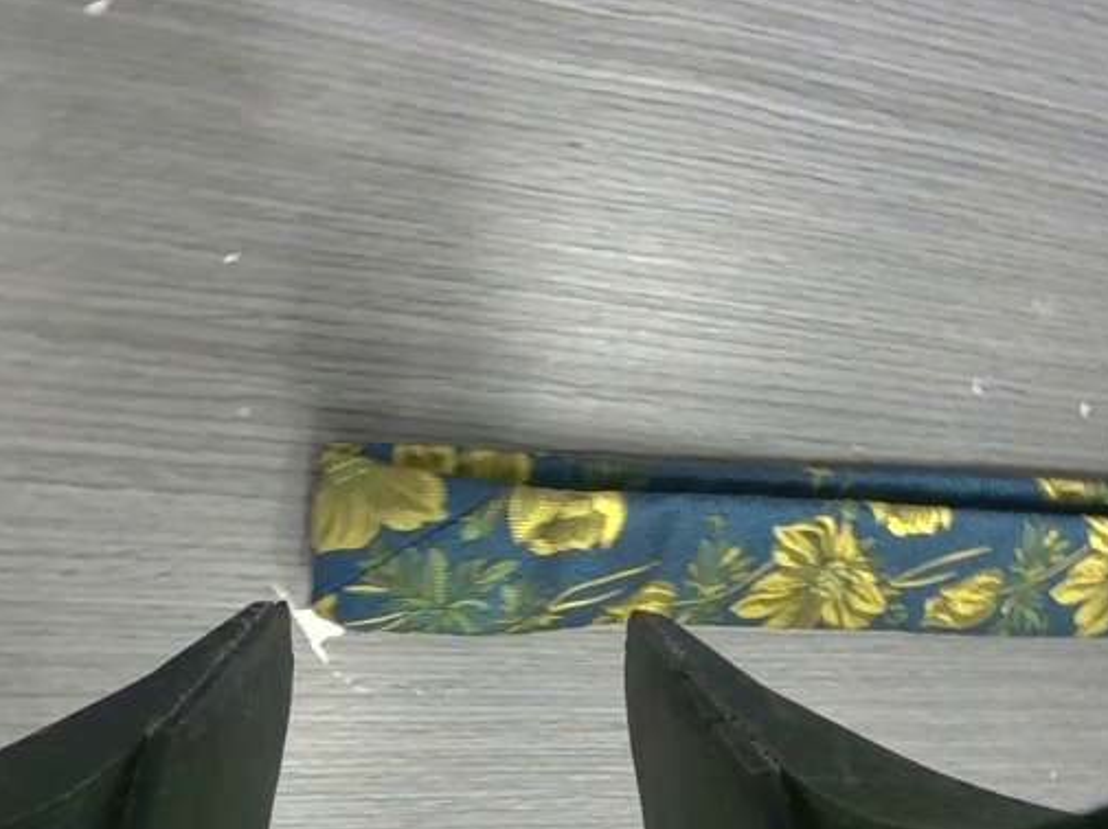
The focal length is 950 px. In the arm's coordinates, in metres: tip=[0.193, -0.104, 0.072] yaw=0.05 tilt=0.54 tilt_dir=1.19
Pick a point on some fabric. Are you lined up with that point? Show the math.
Fabric: pixel (472, 540)
Where the gripper would land: (406, 533)
Gap right in the picture ≈ 0.013 m
Gap up in the picture ≈ -0.003 m
Picture right, in the arm's axes = (cos(yaw), sin(yaw)) = (cos(0.05), sin(0.05)) = (0.999, 0.050)
Picture up, in the arm's axes = (-sin(yaw), cos(yaw)) = (-0.050, 0.999)
Move = gap right × picture right + gap up × picture up = 0.013 × (0.999, 0.050) + (-0.003) × (-0.050, 0.999) = (0.013, -0.002) m
Target = tip + move = (0.193, -0.104) + (0.013, -0.002) = (0.206, -0.106) m
Length of the move = √(0.013² + (-0.002)²) = 0.013 m
Lined up (within 0.02 m)? 0.013 < 0.02, so yes
